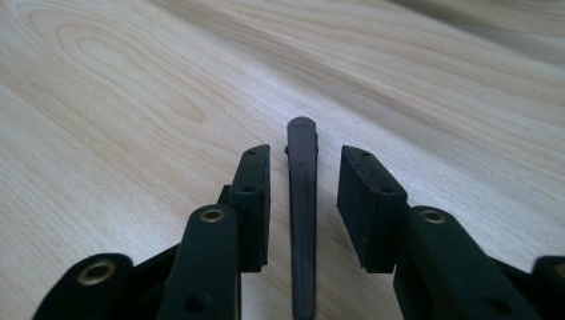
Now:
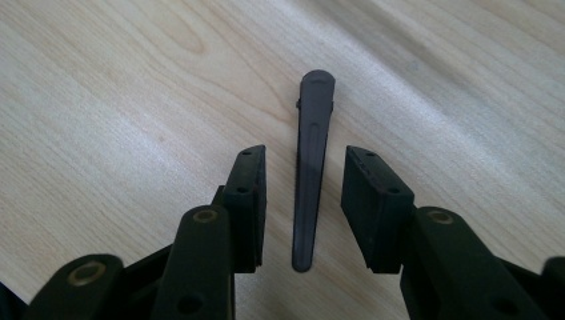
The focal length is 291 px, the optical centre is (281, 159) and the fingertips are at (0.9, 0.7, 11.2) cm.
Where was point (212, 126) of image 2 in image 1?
[209, 178]
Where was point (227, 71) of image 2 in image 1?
[223, 132]
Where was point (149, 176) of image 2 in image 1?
[147, 232]
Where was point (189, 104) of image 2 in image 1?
[189, 162]
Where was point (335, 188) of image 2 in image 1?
[330, 227]
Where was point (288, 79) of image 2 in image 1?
[277, 134]
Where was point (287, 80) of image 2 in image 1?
[276, 135]
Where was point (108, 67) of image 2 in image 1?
[121, 138]
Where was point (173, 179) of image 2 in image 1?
[171, 233]
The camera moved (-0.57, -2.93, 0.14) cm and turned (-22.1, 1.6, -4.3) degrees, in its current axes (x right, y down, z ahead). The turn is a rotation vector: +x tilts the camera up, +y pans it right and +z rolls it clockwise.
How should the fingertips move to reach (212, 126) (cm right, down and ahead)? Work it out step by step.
Match in image 1: (209, 178)
Lens distortion: small
Without the rotation = (209, 178) rotated by (22.1, -1.6, 4.3) degrees = (199, 56)
Shift in y = 56 - 126 = -70 px
Pixels from centre = 56 - 159 = -103 px
Depth = (focal length * move down - pixels from centre * move ahead) / shift = (291 * (-2.93) - (-103) * 0.14) / (-70) = (-852.63 - (-14.42)) / (-70) = -838.21 / (-70) = 12.0 cm
Right of the camera = (x - centre x) * depth / focal length = (212 - 281) * 12.0 / 291 = -2.8 cm
Down from the camera = (y - centre y) * depth / focal length = (126 - 159) * 12.0 / 291 = -1.4 cm
Offset = (right, down, depth) - fingertips = (-2.8, -1.4, 12.0) - (0.9, 0.7, 11.2) = (-3.7, -2.1, 0.8) cm
If I closed now, would that point be between the fingertips? maybe
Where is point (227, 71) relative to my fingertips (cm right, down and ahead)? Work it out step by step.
Match in image 1: (223, 132)
Lens distortion: small
Without the rotation = (223, 132) rotated by (22.1, -1.6, 4.3) degrees = (214, 2)
Shift in y = 2 - 71 = -69 px
Pixels from centre = 2 - 159 = -157 px
Depth = (focal length * move down - pixels from centre * move ahead) / shift = (291 * (-2.93) - (-157) * 0.14) / (-69) = (-852.63 - (-21.98)) / (-69) = -830.65 / (-69) = 12.0 cm
Right of the camera = (x - centre x) * depth / focal length = (227 - 281) * 12.0 / 291 = -2.2 cm
Down from the camera = (y - centre y) * depth / focal length = (71 - 159) * 12.0 / 291 = -3.6 cm
Offset = (right, down, depth) - fingertips = (-2.2, -3.6, 12.0) - (0.9, 0.7, 11.2) = (-3.1, -4.3, 0.8) cm
If I closed now, would that point be between the fingertips? no
